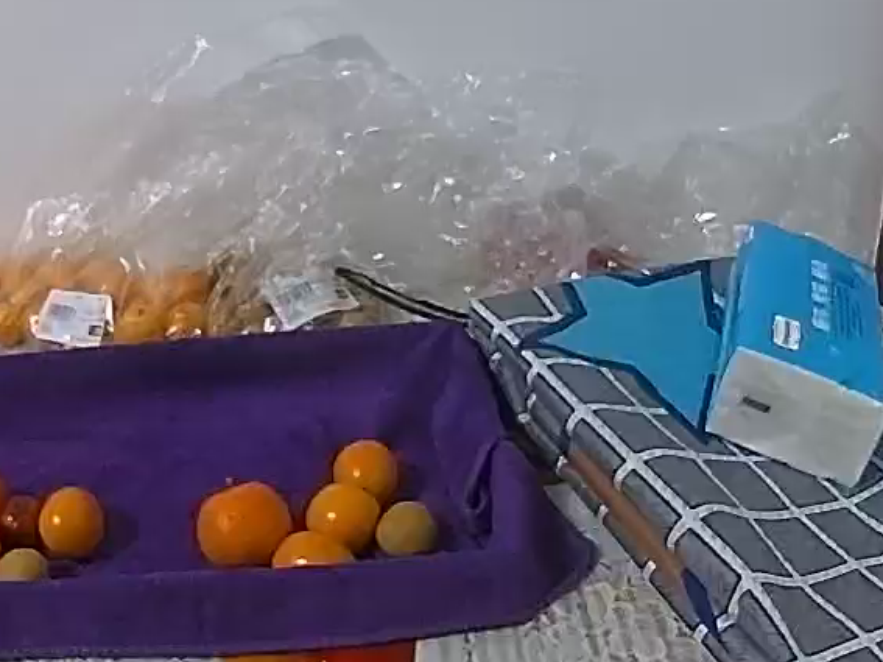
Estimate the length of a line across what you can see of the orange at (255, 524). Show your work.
True span: about 4.3 cm
Opposite edges: (197, 524), (291, 524)
Span in pixels = 291 - 197 = 94 px
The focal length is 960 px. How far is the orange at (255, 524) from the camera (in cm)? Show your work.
Depth = focal length * true span / span in pixels = 960 * 4.3 / 94 = 43.9 cm
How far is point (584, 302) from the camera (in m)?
0.55
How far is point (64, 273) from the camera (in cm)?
64.6
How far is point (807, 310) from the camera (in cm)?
47.2
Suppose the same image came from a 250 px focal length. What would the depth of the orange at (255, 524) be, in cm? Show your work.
Depth = focal length * true span / span in pixels = 250 * 4.3 / 94 = 11.4 cm
